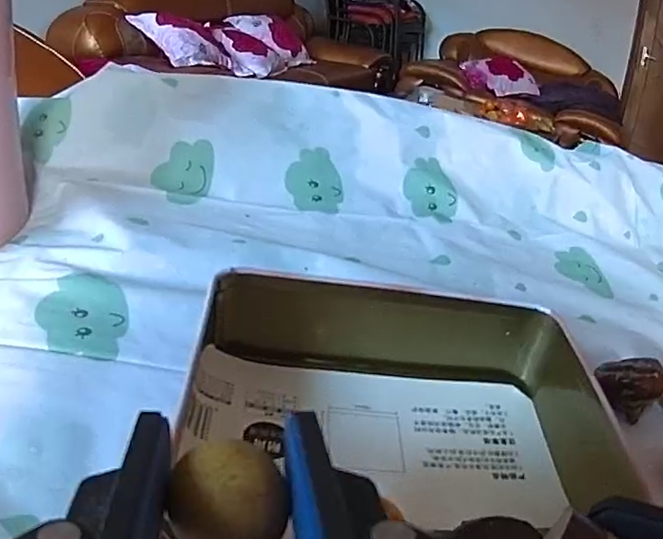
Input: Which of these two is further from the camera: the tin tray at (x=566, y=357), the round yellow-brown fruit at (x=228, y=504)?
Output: the tin tray
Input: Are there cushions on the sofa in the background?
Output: Yes, there are cushions on the sofa.
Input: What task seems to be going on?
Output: Moving a round object with a gripper
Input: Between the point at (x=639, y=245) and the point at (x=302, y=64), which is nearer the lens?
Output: the point at (x=639, y=245)
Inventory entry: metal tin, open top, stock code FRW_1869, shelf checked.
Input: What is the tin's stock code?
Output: The tin's stock code is FRW_1869.
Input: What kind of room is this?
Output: It looks like a living room with brown sofas.
